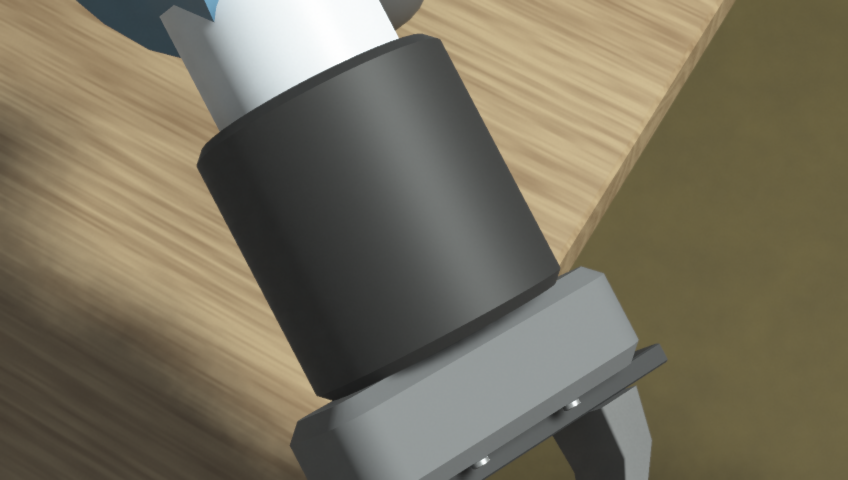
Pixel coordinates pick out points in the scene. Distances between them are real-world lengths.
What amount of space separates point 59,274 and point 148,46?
0.16 metres

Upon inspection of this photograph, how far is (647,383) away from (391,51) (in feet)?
3.17

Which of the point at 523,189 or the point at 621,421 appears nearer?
the point at 621,421

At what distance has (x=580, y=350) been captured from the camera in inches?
17.05

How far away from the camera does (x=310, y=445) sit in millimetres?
408

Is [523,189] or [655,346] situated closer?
[655,346]

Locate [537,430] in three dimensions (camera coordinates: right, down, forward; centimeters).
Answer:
(3.0, 5.1, 43.3)

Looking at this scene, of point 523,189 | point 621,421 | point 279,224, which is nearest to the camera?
point 279,224

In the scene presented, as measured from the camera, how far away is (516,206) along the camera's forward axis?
1.377 feet

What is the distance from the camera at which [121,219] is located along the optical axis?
0.59m

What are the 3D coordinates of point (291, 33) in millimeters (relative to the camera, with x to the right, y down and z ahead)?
(-33, -52, 410)

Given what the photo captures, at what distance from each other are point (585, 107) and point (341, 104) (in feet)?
0.75

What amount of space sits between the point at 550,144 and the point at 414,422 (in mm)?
226

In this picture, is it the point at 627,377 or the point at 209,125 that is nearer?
the point at 627,377

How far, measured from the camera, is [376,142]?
0.40 m

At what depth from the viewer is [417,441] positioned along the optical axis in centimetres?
40.0

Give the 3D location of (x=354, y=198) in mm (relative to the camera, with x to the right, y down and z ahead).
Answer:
(-17, -10, 399)

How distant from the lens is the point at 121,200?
23.42 inches

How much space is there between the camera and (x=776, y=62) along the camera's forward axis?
148.3 centimetres

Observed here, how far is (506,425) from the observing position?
41.5 centimetres

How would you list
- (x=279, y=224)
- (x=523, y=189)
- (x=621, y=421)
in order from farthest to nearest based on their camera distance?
(x=523, y=189), (x=621, y=421), (x=279, y=224)

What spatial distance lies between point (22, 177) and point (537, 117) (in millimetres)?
192

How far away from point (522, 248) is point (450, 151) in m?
0.03
